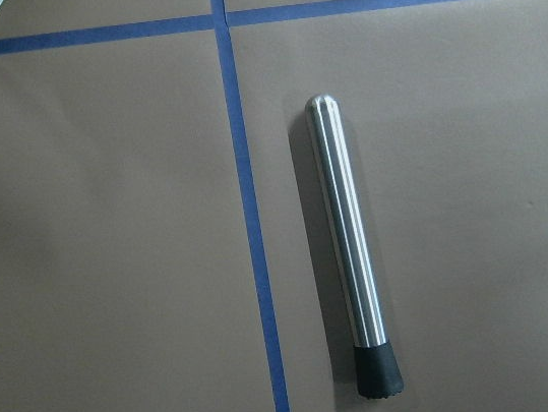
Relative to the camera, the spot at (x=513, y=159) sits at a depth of 34.8 cm.
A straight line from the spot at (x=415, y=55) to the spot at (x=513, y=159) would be 10.6 cm long.
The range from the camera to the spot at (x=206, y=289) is 32.4 cm.
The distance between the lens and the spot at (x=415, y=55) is 34.0 cm.
